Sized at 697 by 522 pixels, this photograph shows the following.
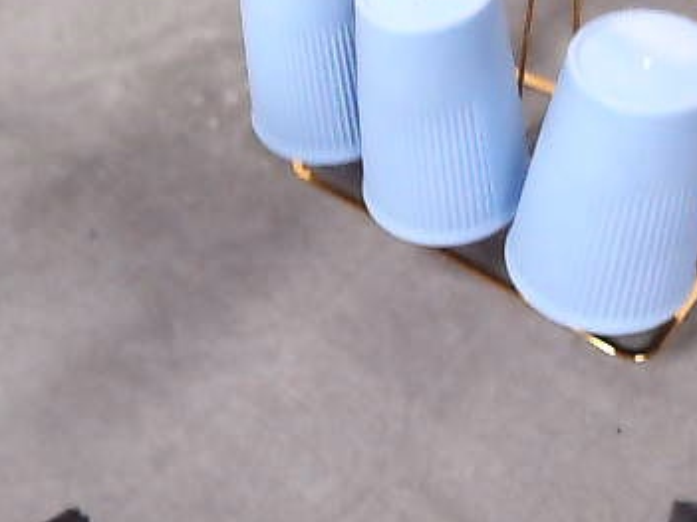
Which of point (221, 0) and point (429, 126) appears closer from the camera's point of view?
point (429, 126)

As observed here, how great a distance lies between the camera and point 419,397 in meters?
0.413

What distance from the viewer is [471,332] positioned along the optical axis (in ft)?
1.410

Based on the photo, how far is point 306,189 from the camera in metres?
0.503

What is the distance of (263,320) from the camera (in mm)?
455

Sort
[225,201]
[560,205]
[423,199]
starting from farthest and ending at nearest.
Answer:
[225,201]
[423,199]
[560,205]

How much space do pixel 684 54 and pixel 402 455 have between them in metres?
0.202

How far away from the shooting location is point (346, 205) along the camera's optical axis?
492 mm

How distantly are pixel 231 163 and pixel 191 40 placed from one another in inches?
4.59

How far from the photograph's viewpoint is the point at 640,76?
1.015 ft

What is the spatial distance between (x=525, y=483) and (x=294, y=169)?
0.737ft

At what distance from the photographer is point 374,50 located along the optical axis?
0.350m

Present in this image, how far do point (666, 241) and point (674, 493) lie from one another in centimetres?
11.0

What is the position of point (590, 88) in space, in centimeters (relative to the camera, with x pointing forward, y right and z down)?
(30.9, 8.3, -5.9)

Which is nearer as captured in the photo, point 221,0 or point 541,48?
point 541,48

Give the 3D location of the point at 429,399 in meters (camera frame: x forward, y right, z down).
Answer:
(0.412, 0.038, 0.065)

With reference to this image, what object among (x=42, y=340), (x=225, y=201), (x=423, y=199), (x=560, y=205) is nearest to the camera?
(x=560, y=205)

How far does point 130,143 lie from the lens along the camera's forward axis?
21.58 inches

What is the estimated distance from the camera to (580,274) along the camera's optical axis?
1.155 feet

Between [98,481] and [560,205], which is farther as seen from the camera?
[98,481]

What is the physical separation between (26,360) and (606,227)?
0.983 ft

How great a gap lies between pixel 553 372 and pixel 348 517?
11.5 centimetres

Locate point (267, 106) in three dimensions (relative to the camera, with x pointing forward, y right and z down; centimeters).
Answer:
(43.8, -3.9, -7.4)
